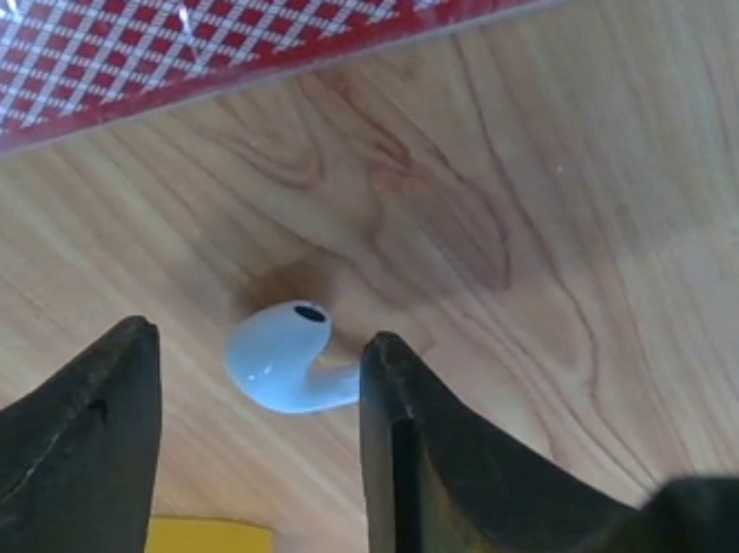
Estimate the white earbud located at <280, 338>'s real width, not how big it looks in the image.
about 0.6 inches
